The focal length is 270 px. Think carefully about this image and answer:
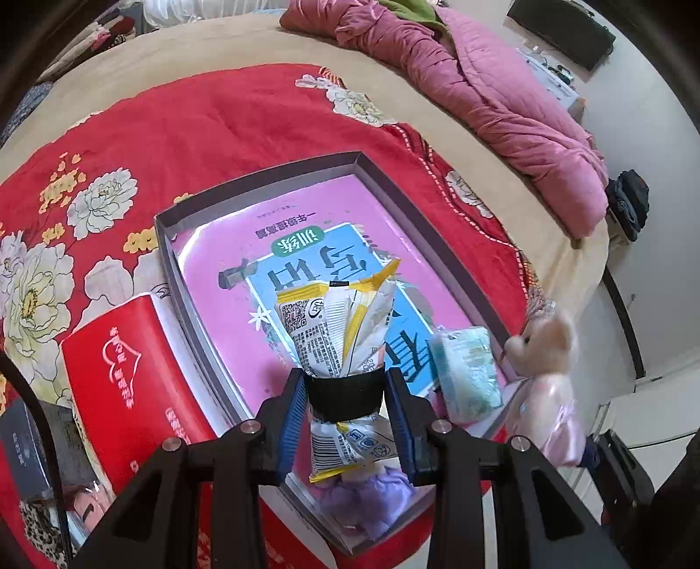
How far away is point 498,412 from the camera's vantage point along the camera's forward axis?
0.198 meters

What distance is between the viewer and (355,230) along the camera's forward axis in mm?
252

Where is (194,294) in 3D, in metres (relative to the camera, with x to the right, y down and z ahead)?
(-0.121, -0.009, 0.189)

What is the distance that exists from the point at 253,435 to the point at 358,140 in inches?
13.58

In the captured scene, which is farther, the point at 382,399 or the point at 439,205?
the point at 439,205

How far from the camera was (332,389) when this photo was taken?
106mm

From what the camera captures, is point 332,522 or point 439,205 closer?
point 332,522

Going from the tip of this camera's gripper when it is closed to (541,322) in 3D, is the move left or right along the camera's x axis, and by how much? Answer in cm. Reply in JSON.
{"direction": "right", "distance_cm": 9.6}

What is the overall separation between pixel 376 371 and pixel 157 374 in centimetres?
9.9

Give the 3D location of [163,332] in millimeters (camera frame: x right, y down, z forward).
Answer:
(-90, 13, 109)

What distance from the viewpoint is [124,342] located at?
9.5 cm

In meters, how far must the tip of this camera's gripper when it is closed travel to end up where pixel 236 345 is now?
0.099

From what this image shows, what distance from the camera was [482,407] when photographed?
187 millimetres

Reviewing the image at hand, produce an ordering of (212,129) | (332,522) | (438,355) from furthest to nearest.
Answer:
(212,129), (438,355), (332,522)

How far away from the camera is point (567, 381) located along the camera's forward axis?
0.094 meters

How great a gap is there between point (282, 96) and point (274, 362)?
0.372m

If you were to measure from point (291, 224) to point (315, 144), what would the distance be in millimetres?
133

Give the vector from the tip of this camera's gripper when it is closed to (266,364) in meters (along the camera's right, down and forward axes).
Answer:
(-0.059, 0.008, 0.056)

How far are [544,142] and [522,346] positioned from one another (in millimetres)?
534

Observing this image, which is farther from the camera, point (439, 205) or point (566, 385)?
point (439, 205)

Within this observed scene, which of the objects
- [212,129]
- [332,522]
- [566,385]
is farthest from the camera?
[212,129]

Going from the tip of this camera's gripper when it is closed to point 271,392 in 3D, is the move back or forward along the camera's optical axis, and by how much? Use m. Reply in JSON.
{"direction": "forward", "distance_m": 0.050}

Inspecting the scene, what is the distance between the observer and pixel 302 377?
11.2 cm

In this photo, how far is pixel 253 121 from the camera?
277mm

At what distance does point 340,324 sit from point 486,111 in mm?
591

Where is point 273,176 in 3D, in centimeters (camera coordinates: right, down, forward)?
(-7.1, -12.4, 23.0)

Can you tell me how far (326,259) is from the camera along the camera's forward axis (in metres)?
0.232
